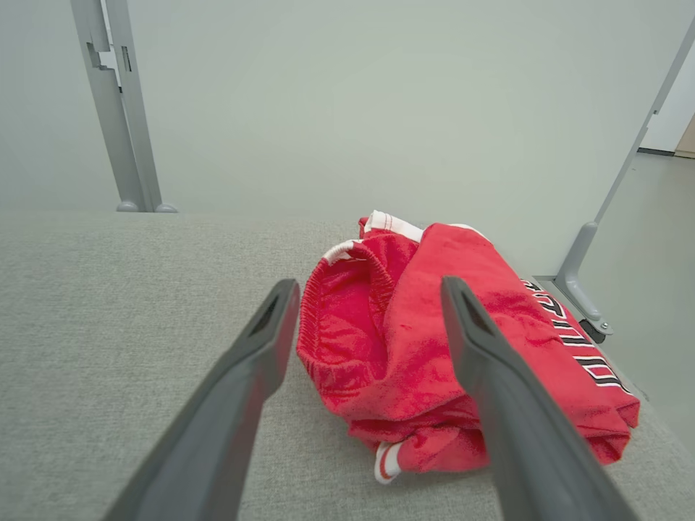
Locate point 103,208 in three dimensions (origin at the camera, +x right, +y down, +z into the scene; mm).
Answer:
(-463, -98, 676)

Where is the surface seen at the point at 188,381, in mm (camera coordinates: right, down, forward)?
(-95, 73, 214)

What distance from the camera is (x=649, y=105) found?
68.8 centimetres

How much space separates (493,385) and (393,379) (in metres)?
0.085

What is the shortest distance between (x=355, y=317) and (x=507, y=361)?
0.502 feet

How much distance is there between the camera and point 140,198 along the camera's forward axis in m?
0.678

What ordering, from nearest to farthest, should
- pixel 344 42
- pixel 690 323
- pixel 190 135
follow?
pixel 344 42 → pixel 190 135 → pixel 690 323

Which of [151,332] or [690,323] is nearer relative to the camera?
[151,332]

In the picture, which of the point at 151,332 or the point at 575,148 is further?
the point at 575,148

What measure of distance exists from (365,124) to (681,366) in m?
1.140

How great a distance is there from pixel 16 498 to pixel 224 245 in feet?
0.751

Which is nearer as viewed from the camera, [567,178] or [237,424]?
[237,424]

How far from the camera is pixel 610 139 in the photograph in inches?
28.36

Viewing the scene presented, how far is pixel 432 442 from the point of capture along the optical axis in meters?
0.160

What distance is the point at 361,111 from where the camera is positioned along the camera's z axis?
628mm

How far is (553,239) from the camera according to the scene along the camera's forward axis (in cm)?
85.2

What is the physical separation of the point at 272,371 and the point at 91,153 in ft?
2.371

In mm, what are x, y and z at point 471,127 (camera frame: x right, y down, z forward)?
(237, -253, 672)

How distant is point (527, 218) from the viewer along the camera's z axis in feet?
2.650

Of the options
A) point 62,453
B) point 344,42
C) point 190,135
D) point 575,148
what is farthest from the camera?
point 575,148

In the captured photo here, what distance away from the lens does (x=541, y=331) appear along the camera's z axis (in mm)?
220

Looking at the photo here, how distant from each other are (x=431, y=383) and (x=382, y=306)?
0.071m

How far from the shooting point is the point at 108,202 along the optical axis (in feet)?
2.209
